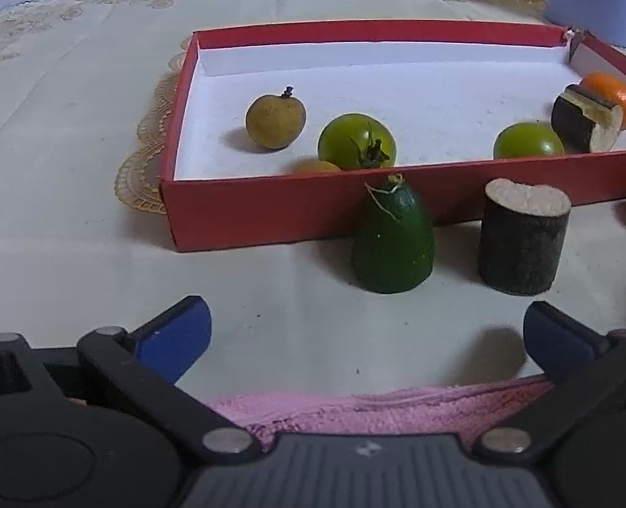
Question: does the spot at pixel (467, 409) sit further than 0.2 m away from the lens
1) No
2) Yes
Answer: 1

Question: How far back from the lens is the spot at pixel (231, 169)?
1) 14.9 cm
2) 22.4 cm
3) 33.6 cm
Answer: 2

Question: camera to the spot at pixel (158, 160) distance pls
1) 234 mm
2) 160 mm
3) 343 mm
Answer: 1

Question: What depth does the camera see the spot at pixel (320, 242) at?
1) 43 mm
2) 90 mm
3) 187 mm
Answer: 3

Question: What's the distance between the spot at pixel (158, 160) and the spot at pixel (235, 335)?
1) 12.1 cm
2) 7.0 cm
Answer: 1

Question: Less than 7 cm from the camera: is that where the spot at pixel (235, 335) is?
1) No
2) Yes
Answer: 1

